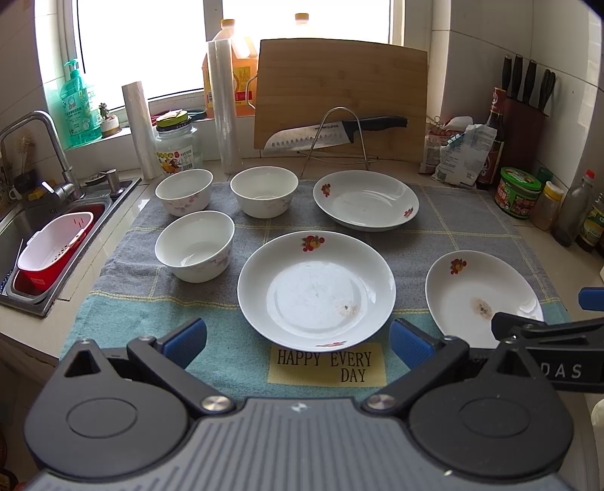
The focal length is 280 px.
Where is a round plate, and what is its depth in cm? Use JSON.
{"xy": [361, 200], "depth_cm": 49.1}
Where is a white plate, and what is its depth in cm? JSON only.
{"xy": [313, 290], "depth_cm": 34.2}
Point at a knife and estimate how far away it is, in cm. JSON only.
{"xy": [338, 132], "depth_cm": 51.6}
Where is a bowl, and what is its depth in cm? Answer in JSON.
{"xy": [193, 246], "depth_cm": 38.3}
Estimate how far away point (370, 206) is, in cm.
47.8
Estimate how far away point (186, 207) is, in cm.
44.4
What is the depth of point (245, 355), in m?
0.282
